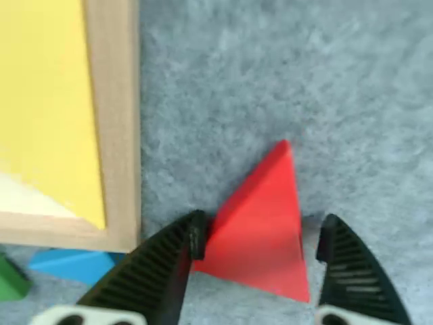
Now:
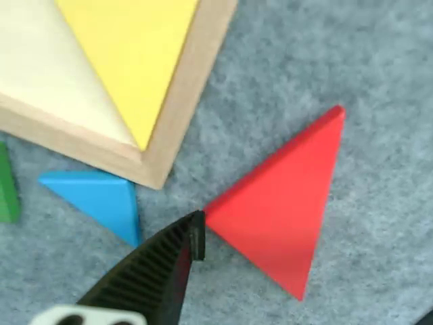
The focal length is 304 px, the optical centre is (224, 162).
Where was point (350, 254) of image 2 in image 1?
hidden
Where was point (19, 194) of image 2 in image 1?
[23, 271]
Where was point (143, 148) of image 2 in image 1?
[102, 227]
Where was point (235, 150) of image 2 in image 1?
[196, 198]
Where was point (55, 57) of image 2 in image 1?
out of view
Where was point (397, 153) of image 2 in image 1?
[368, 162]
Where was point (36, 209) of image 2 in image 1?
[43, 278]
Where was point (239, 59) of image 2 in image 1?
[166, 124]
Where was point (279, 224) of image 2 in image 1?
[261, 254]
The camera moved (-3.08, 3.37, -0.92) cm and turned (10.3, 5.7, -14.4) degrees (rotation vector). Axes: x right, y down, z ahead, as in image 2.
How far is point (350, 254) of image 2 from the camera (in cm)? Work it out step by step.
In image 1: hidden, so can't triangulate
Estimated depth ≈ 14.3 cm
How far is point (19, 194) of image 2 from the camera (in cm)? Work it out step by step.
In image 1: (23, 271)
Lens distortion: small
Without the rotation = (23, 271) rotated by (-10.3, -5.7, 14.4) degrees = (-73, 281)
Parallax in x = -73 - 19 = -92 px
Pixels from centre = -73 - 224 = -297 px
Depth = (focal length * move right - pixels from centre * move ahead) / parallax = (304 * (-3.08) - (-297) * (-0.92)) / (-92) = (-936.32 - 273.24) / (-92) = -1209.56 / (-92) = 13.1 cm
